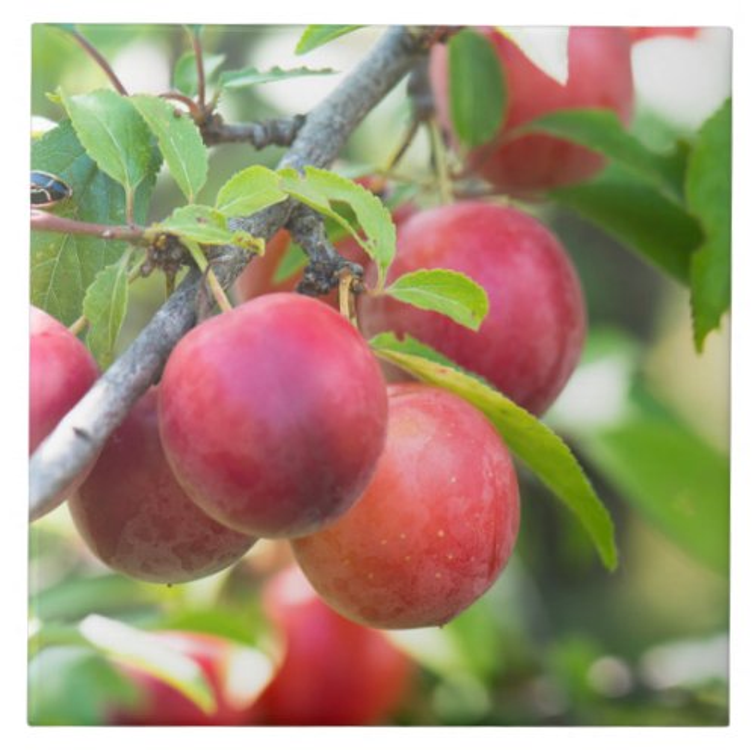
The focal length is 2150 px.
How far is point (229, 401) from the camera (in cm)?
33.7
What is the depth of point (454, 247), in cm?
42.4
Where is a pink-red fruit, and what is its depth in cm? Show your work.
Position in the image: (272, 415)
Edge pixels: (266, 536), (278, 294)
Apparent size = √((278 − 266)² + (536 − 294)²) = 242 px
Real size ≈ 3.8 cm
Depth = focal length × real size ÷ apparent size = 2150 × 3.8 ÷ 242 = 33.8 cm
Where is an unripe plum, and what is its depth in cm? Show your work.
Position in the image: (422, 517)
Edge pixels: (365, 623), (480, 415)
Apparent size = √((480 − 365)² + (623 − 415)²) = 238 px
Real size ≈ 4.2 cm
Depth = focal length × real size ÷ apparent size = 2150 × 4.2 ÷ 238 = 37.9 cm
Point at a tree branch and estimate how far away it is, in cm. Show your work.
Position in the image: (229, 263)
Edge pixels: (29, 513), (415, 27)
Apparent size = √((415 − 29)² + (513 − 27)²) = 621 px
Real size ≈ 10.1 cm
Depth = focal length × real size ÷ apparent size = 2150 × 10.1 ÷ 621 = 35.0 cm
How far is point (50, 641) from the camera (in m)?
0.49
